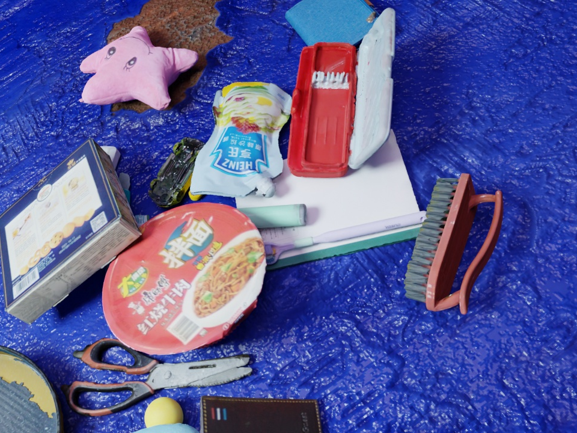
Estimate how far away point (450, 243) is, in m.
0.534
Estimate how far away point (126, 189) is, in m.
0.728
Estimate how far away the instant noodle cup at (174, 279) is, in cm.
62.0
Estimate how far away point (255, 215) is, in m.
0.664
